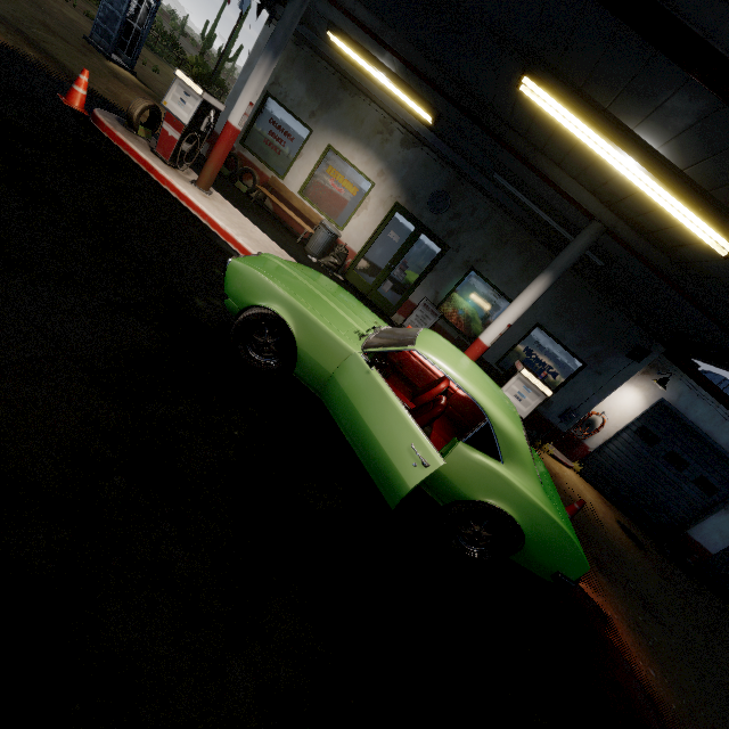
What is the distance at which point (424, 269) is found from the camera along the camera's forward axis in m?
10.3

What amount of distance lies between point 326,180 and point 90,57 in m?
8.34

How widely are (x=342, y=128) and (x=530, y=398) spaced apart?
28.2ft

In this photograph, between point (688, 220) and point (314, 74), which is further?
point (314, 74)

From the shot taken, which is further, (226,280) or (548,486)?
(548,486)

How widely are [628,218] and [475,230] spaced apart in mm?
4573

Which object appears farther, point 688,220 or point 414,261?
point 414,261

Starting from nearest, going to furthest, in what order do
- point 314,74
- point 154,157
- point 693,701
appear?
point 693,701 < point 154,157 < point 314,74

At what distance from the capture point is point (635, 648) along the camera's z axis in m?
4.97

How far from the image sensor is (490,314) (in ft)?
33.1

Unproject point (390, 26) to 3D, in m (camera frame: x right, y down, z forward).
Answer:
(0.40, -5.32, 5.74)

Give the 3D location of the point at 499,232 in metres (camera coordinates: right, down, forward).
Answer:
(3.52, -3.43, 9.51)

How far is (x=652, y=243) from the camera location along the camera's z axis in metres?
5.51

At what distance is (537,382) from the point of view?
6203 mm

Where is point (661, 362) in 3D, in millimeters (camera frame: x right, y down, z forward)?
(8153, -47, 10016)

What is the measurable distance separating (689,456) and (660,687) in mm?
8303

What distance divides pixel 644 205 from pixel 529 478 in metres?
3.93

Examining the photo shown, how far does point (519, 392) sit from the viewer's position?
6.36 m

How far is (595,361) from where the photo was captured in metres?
9.62

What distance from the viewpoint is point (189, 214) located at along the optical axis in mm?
6484

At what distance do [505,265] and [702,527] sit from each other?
32.0 ft

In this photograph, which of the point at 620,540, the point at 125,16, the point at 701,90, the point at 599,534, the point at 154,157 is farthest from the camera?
the point at 125,16

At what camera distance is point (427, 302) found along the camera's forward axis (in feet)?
33.0
